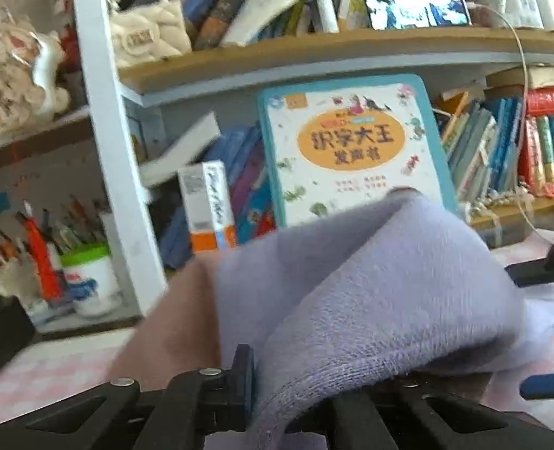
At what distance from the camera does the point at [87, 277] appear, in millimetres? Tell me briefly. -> Maybe 543 millimetres.
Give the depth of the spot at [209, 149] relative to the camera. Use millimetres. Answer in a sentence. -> That's 574 millimetres.
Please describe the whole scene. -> A piece of lilac fabric is bunched up in front of the camera, with dark gripper parts at the bottom of the view. Behind it are shelves filled with books, and a white container with a green band stands on the left.
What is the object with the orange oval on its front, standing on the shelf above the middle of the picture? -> It is a book with a teal border and Chinese writing on its cover.
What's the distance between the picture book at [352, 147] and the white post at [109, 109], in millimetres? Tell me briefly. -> roughly 317 millimetres
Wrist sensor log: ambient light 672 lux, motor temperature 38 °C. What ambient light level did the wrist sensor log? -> The wrist sensor logged an ambient light level of 672 lux.
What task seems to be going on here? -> The gripper seems to be handling a piece of lilac cloth, perhaps to fold it or move it.
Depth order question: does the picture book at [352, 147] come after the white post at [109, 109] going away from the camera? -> yes
